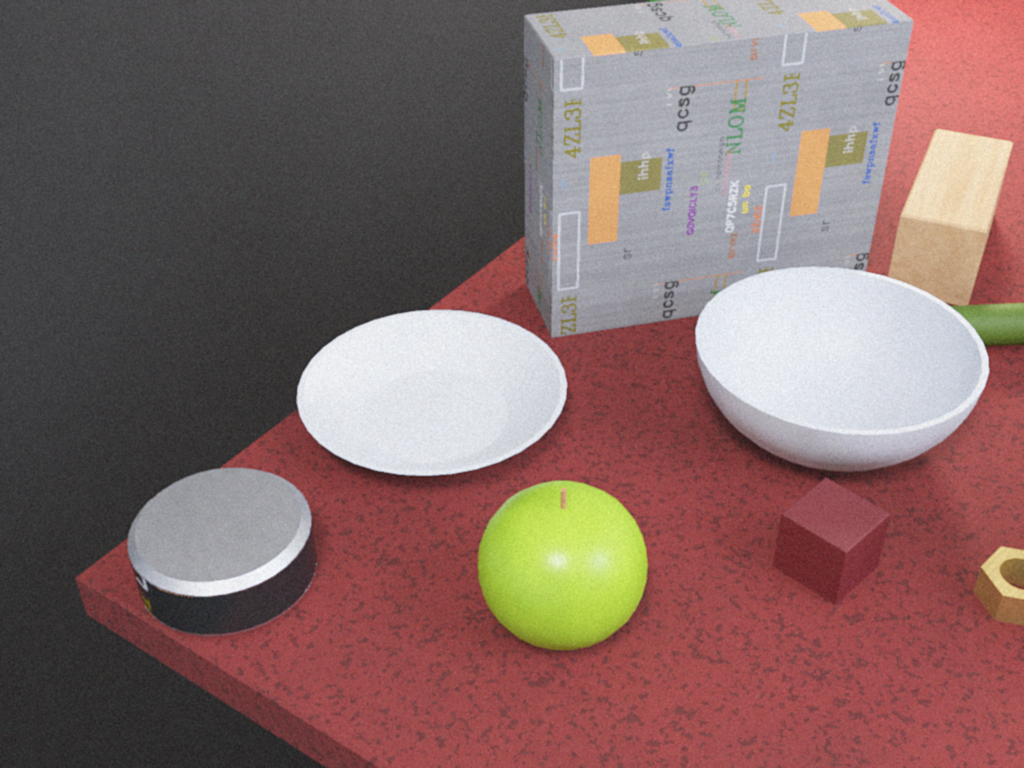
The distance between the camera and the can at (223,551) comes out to 0.566 meters.
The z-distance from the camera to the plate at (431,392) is 0.708 meters.
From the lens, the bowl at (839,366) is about 0.716 meters away.
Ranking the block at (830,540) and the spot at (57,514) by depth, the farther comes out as the spot at (57,514).
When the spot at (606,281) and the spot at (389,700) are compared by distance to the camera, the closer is the spot at (389,700).
